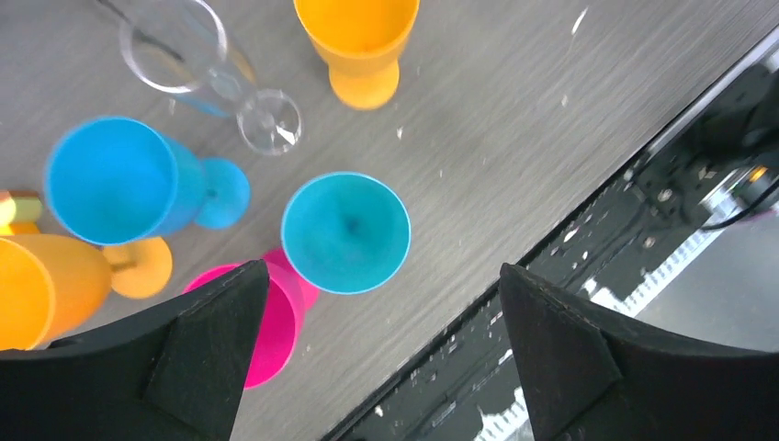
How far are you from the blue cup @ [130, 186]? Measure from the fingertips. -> It's 277 millimetres.
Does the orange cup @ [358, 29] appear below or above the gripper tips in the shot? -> In the shot, the orange cup @ [358, 29] is above the gripper tips.
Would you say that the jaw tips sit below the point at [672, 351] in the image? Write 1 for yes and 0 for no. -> 0.
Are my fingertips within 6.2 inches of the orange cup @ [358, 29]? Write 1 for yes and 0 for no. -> 0
